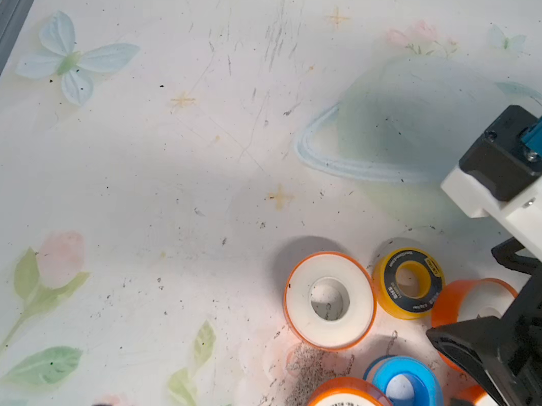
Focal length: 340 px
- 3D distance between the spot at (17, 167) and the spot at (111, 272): 134mm
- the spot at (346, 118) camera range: 349mm
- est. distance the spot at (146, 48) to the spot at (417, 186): 310mm
